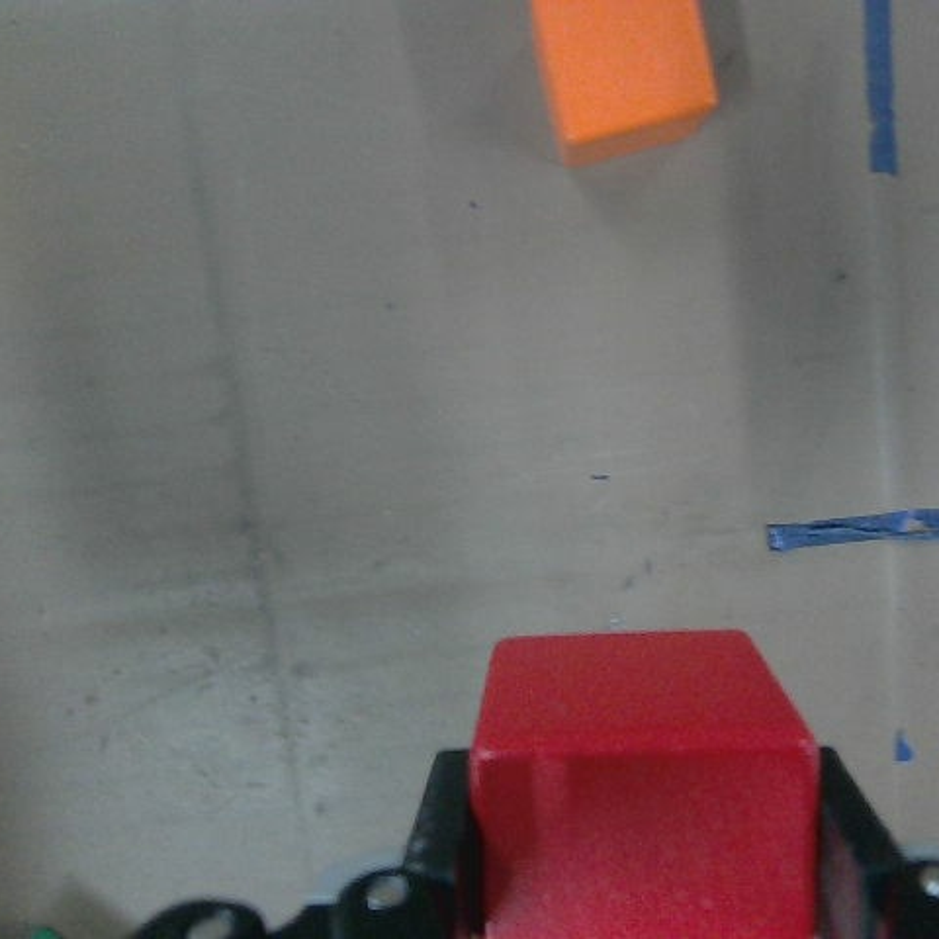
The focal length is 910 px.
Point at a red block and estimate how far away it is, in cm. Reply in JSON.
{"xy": [648, 761], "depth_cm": 13.0}
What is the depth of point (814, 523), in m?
0.366
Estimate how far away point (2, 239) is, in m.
0.340
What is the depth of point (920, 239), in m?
0.350
